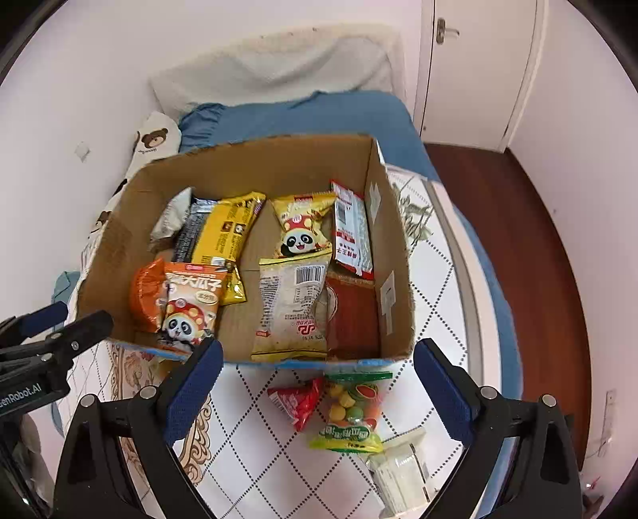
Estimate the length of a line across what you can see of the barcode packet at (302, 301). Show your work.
True size ≈ 6.7 cm
Edge pixels: (261, 300), (326, 303)
Size in the image = √((326 − 261)² + (303 − 300)²) = 65 px
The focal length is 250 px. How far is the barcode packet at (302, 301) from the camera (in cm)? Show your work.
Distance = focal length × true size / size in the image = 250 × 6.7 / 65 = 25.8 cm
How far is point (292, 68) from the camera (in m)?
1.061
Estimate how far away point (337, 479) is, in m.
0.195
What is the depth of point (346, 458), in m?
0.205
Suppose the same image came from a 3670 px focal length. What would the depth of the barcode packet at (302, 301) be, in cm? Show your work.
Distance = focal length × true size / size in the image = 3670 × 6.7 / 65 = 378.3 cm
